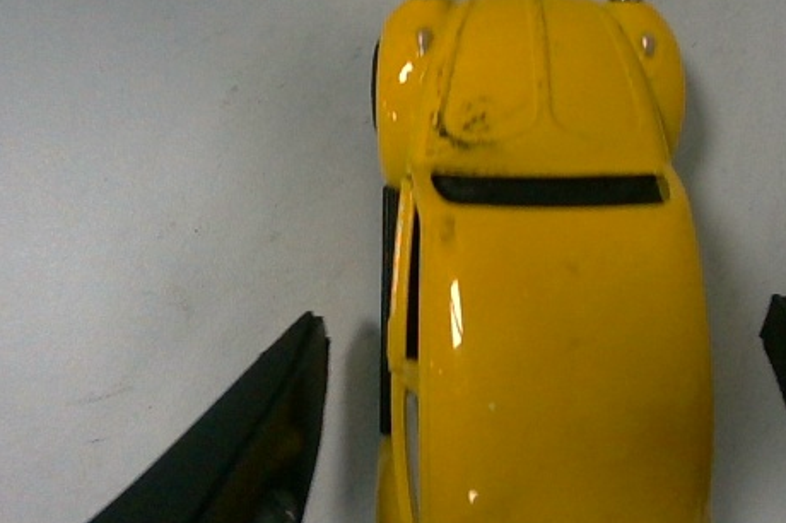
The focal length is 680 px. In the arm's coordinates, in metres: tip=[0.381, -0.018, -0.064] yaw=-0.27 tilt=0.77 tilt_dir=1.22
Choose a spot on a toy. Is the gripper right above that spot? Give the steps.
Toy: at (539, 315)
Going straight down, the gripper lands at: (515, 319)
Error right in the image ≈ 0.000 m
Error up in the image ≈ 0.000 m
Image right, in the arm's axes = (cos(yaw), sin(yaw)) = (cos(-0.27), sin(-0.27)) = (0.964, -0.267)
Image up, in the arm's axes = (-sin(yaw), cos(yaw)) = (0.267, 0.964)
Move = error right × image right + error up × image up = 0.000 × (0.964, -0.267) + 0.000 × (0.267, 0.964) = (0.000, 0.000) m
Goal = tip + move = (0.381, -0.018) + (0.000, 0.000) = (0.381, -0.018) m
Distance to move = √(0.000² + 0.000²) = 0.000 m
Lined up (within 0.02 m)? 0.000 < 0.02, so yes
